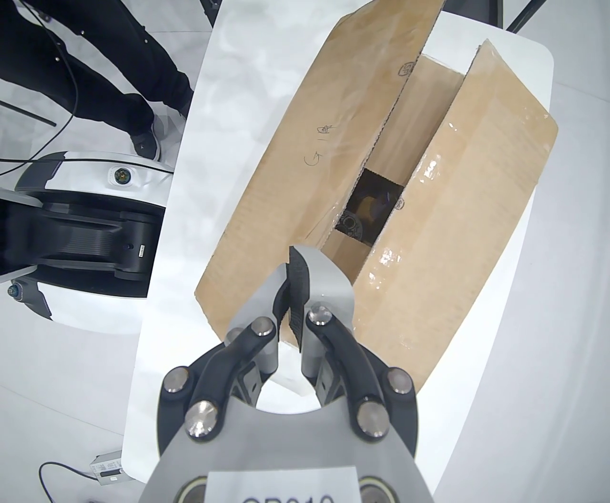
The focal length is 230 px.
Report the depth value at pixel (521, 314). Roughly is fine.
923mm

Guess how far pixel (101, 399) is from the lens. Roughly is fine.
891mm

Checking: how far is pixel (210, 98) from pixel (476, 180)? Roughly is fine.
413mm

